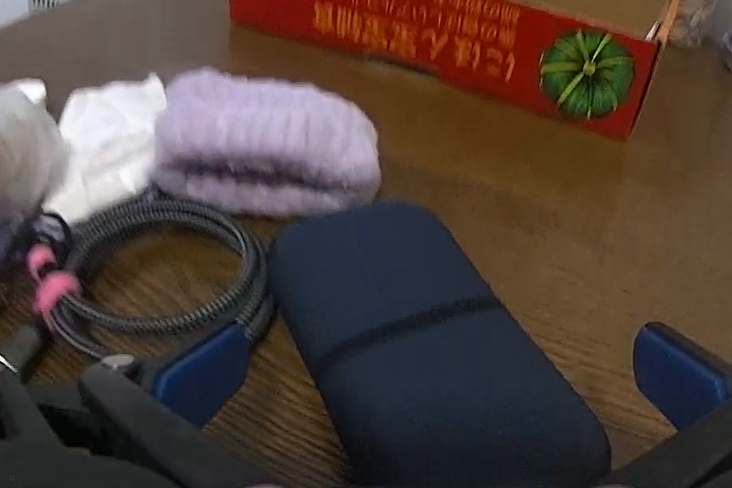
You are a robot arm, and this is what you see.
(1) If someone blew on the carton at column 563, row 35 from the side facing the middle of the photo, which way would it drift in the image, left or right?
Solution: right
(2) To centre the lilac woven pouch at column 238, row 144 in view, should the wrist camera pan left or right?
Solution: left
